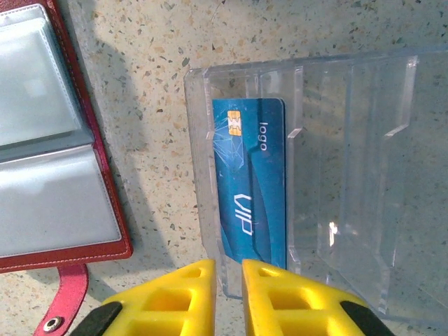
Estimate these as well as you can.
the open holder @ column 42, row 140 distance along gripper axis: 7.5 cm.
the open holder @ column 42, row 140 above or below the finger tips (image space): Above.
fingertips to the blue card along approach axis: 3.8 cm.
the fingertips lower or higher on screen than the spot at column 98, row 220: Lower.
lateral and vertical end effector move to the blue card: Right by 1.0 cm and up by 1.7 cm.
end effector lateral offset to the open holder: Left by 10.4 cm.
